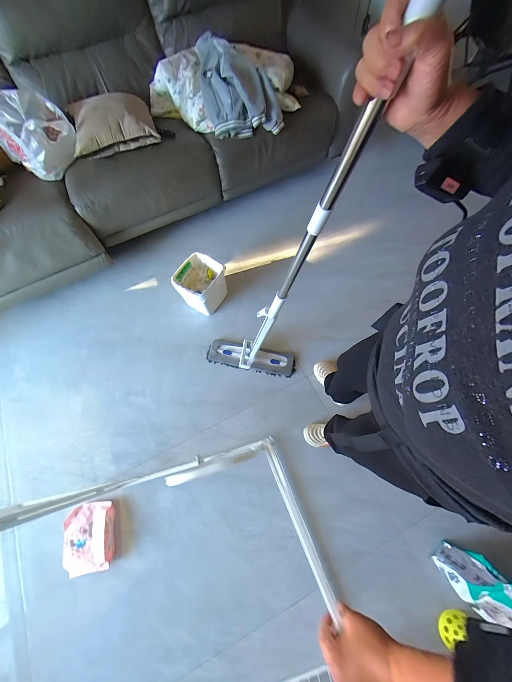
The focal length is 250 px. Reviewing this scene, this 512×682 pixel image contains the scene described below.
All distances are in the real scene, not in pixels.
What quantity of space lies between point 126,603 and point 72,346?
1192 mm

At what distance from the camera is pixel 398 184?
1451 millimetres

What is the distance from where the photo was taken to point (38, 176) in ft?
4.022

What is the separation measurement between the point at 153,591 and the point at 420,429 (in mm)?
1322

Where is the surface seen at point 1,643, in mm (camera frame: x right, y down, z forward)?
(-1232, 1466, 1207)

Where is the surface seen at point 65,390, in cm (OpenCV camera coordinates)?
(-98.9, 25.9, 129.4)

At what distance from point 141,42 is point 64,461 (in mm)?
1977

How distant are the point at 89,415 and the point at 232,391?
0.721 m

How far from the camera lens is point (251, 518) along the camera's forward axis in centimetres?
104.9

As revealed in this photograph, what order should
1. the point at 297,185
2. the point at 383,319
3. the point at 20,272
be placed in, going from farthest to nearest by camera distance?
the point at 297,185
the point at 20,272
the point at 383,319

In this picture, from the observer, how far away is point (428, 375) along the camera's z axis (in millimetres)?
229

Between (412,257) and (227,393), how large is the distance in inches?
51.97

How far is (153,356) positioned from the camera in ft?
4.343

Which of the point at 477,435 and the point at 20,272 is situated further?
the point at 20,272

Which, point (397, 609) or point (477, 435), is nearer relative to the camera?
point (477, 435)

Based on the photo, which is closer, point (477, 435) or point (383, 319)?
point (477, 435)

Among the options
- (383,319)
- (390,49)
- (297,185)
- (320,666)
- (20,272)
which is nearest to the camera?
(390,49)

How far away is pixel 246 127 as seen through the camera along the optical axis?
49.29 inches

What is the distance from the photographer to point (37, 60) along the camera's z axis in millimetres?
1100

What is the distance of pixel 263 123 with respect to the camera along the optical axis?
1257mm

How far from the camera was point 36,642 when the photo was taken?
101.3 centimetres

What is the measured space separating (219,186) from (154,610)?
2005 millimetres

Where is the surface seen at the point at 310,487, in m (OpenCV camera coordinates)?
(0.248, 0.669, 1.134)
